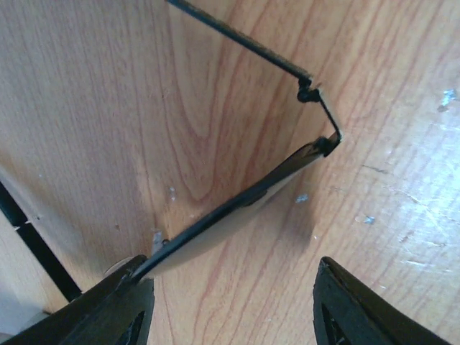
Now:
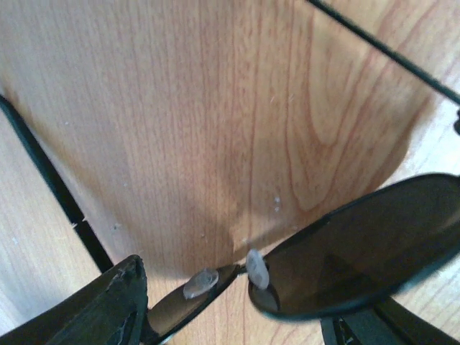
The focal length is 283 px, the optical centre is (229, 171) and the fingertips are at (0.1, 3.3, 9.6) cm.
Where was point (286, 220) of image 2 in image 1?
[183, 209]
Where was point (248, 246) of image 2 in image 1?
[156, 234]
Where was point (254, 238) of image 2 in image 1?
[159, 226]
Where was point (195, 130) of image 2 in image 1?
[91, 123]
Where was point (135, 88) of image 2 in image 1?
[33, 82]
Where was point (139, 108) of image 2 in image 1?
[40, 101]
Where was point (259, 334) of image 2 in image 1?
[182, 321]
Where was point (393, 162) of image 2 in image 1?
[260, 154]
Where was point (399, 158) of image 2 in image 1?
[264, 150]
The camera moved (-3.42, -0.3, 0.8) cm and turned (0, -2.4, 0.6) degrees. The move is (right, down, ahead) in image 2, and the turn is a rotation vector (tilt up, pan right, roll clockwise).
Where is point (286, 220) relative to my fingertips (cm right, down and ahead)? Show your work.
In image 1: (183, 209)
Lens distortion: small
Corrected for the turn = (183, 209) rotated by (0, 2.4, -0.6) degrees = (195, 209)
Shift in x = 195 - 286 = -91 px
Pixels from centre = 195 - 229 = -34 px
Depth = (focal length * move right - pixels from centre * move ahead) / shift = (283 * (-3.42) - (-34) * 0.8) / (-91) = (-967.86 - (-27.2)) / (-91) = -940.66 / (-91) = 10.3 cm
Right of the camera = (x - centre x) * depth / focal length = (286 - 229) * 10.3 / 283 = 2.1 cm
Down from the camera = (y - centre y) * depth / focal length = (220 - 171) * 10.3 / 283 = 1.8 cm
From the fingertips = (right, down, depth) - fingertips = (2.1, 1.8, 10.3) - (0.1, 3.3, 9.6) = (2.0, -1.5, 0.7) cm
Would closing now pinch that exact spot? maybe
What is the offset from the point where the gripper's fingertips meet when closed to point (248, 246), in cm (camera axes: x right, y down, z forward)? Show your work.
In image 1: (156, 234)
Lens distortion: small
Corrected for the turn = (156, 234) rotated by (0, 2.4, -0.6) degrees = (169, 234)
Shift in x = 169 - 248 = -79 px
Pixels from centre = 169 - 229 = -60 px
Depth = (focal length * move right - pixels from centre * move ahead) / shift = (283 * (-3.42) - (-60) * 0.8) / (-79) = (-967.86 - (-48)) / (-79) = -919.86 / (-79) = 11.6 cm
Right of the camera = (x - centre x) * depth / focal length = (248 - 229) * 11.6 / 283 = 0.8 cm
Down from the camera = (y - centre y) * depth / focal length = (246 - 171) * 11.6 / 283 = 3.1 cm
From the fingertips = (right, down, depth) - fingertips = (0.8, 3.1, 11.6) - (0.1, 3.3, 9.6) = (0.7, -0.2, 2.0) cm
Would closing now pinch that exact spot? no
